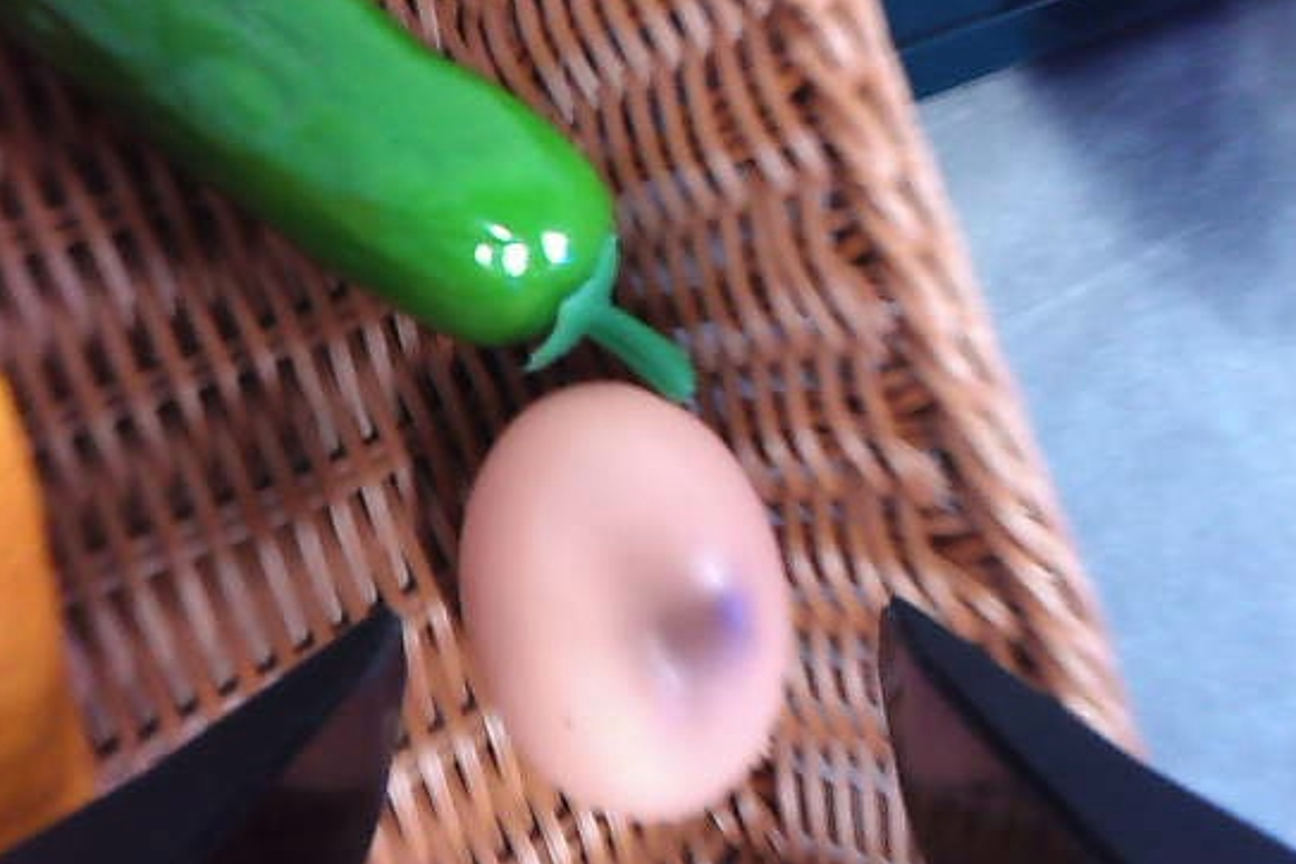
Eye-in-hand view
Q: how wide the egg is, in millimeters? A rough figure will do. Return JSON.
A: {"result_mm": 43}
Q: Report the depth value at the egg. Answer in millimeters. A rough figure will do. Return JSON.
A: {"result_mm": 133}
